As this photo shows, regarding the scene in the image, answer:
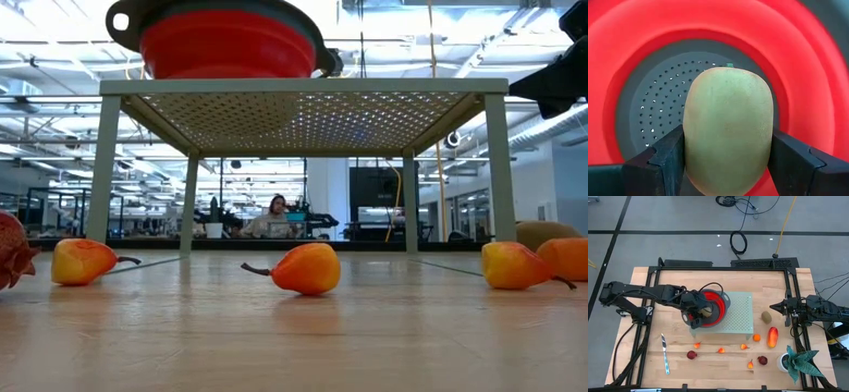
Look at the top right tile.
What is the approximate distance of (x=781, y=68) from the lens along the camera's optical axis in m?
0.138

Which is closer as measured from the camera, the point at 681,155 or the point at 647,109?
the point at 681,155

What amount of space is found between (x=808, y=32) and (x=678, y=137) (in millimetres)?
103

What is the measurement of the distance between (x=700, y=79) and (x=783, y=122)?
0.283 feet

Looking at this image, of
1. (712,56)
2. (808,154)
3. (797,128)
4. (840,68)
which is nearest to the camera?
(808,154)

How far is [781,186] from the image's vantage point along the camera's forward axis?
0.085 m

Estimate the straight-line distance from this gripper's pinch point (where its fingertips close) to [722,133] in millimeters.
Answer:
30

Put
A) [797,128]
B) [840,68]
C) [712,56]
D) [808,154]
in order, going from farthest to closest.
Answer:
[712,56], [797,128], [840,68], [808,154]

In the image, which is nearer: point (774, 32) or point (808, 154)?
point (808, 154)

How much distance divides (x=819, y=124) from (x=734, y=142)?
7.0 centimetres

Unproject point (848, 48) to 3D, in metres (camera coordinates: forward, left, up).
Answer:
(0.104, -0.074, 0.028)

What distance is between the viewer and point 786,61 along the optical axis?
5.22 inches

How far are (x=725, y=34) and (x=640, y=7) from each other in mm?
65

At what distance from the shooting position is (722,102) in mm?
80

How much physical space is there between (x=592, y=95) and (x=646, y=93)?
4.0 centimetres

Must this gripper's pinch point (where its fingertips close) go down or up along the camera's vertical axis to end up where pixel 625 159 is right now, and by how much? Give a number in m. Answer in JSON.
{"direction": "down", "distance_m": 0.027}

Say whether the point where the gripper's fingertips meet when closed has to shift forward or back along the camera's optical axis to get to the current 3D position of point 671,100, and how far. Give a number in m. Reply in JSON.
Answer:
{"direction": "forward", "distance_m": 0.037}

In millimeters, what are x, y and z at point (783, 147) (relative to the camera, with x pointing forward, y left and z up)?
(81, -30, -23)

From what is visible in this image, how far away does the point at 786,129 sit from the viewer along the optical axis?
13.7 centimetres

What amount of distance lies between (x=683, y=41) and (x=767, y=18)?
0.225 ft

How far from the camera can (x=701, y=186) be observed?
3.33 inches

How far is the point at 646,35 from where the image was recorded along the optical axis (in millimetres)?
130

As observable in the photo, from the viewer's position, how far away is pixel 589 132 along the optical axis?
0.108 meters

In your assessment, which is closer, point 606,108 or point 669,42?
point 606,108

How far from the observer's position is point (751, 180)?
8.5 cm

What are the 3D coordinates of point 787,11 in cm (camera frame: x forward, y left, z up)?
(11.6, -4.4, 5.6)

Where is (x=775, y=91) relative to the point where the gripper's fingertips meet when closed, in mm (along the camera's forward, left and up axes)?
(38, -43, 26)
